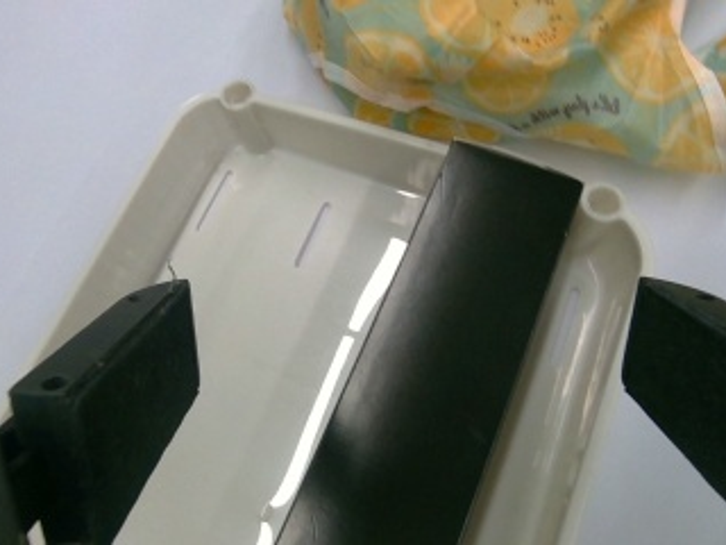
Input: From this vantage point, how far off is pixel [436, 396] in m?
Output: The camera sees pixel [436, 396] at a depth of 0.149 m.
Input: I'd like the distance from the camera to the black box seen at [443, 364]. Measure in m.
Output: The camera is separated from the black box seen at [443, 364] by 0.152 m.
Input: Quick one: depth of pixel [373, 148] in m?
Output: Seen from the camera, pixel [373, 148] lies at a depth of 0.217 m.
